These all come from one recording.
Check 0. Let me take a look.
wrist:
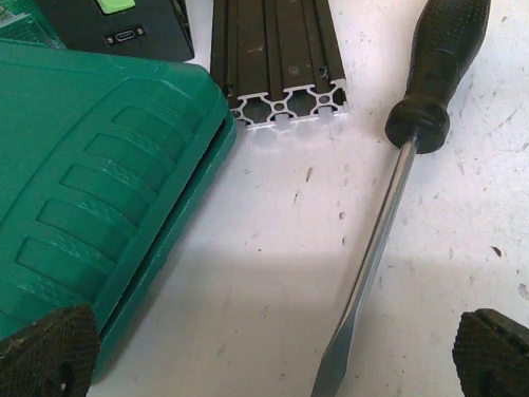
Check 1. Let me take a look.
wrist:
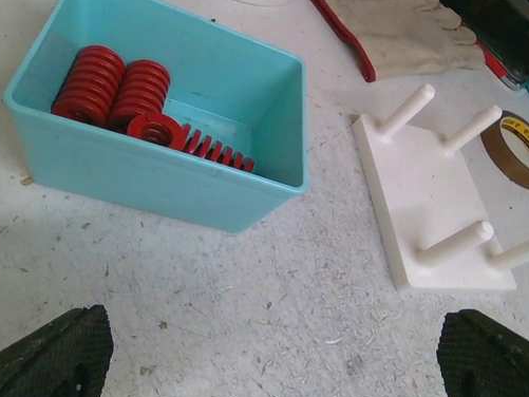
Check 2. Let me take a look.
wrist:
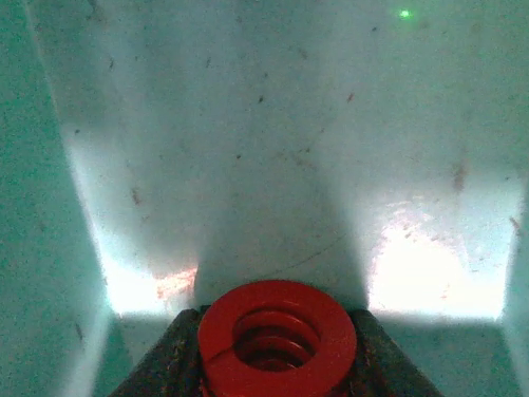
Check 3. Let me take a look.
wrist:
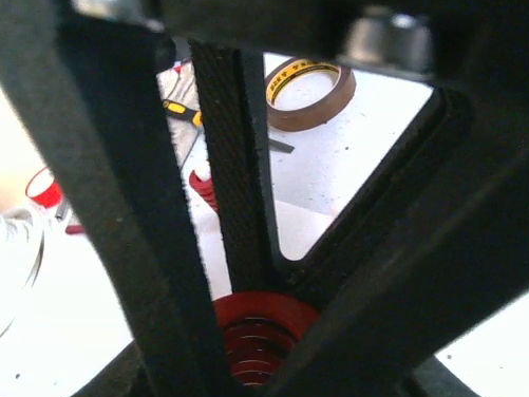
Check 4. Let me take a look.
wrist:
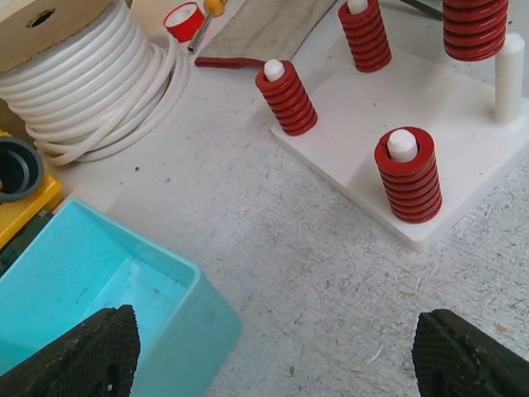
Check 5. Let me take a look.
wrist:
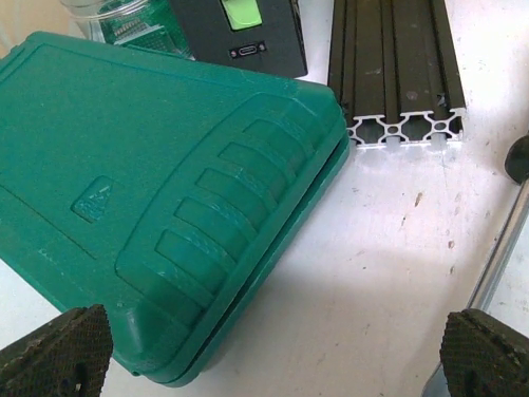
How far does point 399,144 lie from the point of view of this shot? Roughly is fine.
Maybe 0.19 meters.

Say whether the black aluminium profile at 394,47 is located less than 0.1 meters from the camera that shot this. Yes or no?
No

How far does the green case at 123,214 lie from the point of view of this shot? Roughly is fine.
0.14 meters, roughly.

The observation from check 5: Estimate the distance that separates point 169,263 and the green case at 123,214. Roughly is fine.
It comes to 0.03 meters.

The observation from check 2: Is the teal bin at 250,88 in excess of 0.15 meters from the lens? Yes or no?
No

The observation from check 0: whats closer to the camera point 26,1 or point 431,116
Point 431,116 is closer.

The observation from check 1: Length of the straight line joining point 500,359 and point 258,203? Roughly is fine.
Close to 0.16 meters.

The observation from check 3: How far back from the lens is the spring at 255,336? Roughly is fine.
0.08 meters.

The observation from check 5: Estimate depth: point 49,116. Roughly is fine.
Its depth is about 0.20 meters.

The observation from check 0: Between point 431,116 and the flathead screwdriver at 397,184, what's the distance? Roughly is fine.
It comes to 0.03 meters.

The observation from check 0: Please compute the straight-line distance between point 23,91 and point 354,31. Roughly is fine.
It's about 0.16 meters.

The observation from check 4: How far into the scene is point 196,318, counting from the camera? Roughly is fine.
It's about 0.22 meters away.

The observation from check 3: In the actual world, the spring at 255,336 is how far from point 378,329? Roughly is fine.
0.04 meters or so.

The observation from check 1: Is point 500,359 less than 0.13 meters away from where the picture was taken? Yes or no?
Yes

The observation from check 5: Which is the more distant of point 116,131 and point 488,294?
Point 116,131.

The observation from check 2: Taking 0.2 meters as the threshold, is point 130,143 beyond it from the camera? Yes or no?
No

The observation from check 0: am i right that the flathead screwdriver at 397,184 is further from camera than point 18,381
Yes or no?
Yes

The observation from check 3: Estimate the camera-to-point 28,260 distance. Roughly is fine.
It's roughly 0.43 meters from the lens.

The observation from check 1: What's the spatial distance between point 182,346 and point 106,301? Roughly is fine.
About 0.05 meters.

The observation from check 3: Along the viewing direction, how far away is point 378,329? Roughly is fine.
0.04 meters from the camera.

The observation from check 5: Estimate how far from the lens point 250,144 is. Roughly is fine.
0.15 meters or so.

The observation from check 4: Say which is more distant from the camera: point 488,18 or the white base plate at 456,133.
Looks like the white base plate at 456,133.

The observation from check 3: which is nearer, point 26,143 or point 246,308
Point 246,308 is nearer the lens.

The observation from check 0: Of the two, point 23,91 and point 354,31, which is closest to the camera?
That's point 23,91.

